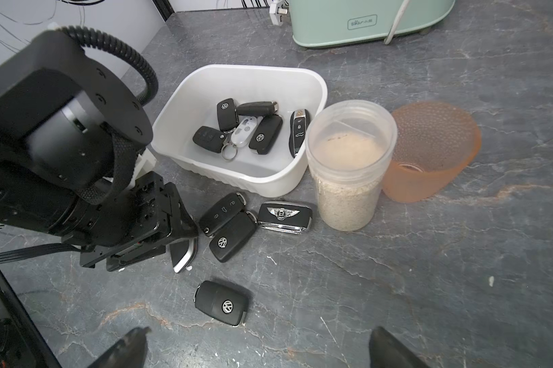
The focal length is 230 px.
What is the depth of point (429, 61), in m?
0.32
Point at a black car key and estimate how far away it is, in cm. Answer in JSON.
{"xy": [220, 301], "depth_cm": 25.9}
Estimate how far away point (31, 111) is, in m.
0.13
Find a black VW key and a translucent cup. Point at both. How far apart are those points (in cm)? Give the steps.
Black VW key: pixel (229, 239), depth ≈ 28.9 cm
Translucent cup: pixel (352, 132), depth ≈ 17.3 cm
Difference in the image plane ≈ 14.2 cm
Depth difference = 28.9 - 17.3 = 11.6 cm
Distance = √(difference in the image plane² + depth difference²) = √(14.2² + 11.6²) = 18.3 cm
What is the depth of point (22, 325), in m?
0.36
